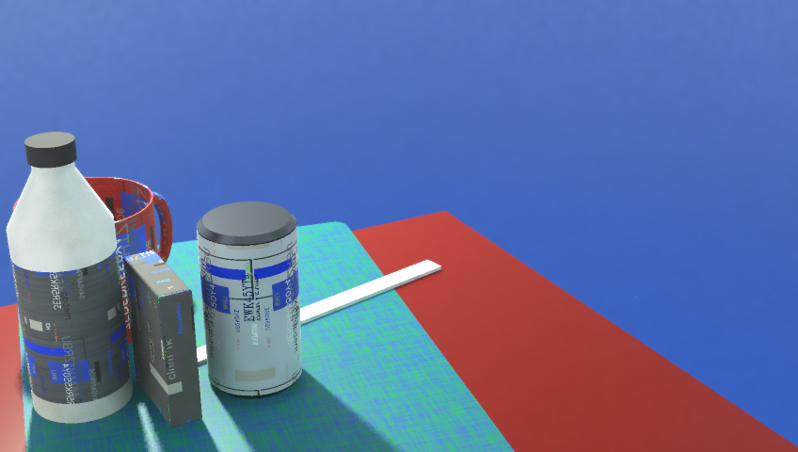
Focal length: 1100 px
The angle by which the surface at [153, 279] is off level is 0°.
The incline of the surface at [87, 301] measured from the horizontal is 90°.
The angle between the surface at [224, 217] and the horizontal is 0°.
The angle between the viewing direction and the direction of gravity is 66°.
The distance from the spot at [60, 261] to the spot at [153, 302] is 6 centimetres.
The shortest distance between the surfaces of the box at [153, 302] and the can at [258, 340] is 2 centimetres.
